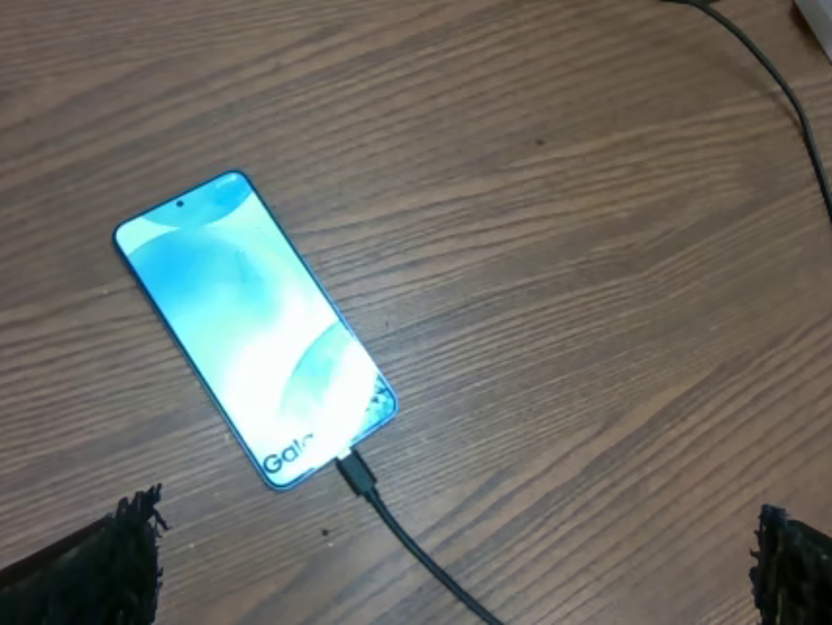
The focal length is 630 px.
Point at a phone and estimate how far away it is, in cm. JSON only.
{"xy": [295, 383], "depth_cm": 31.6}
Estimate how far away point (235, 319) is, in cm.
31.7
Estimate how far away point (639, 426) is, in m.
0.36
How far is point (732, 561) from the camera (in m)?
0.36
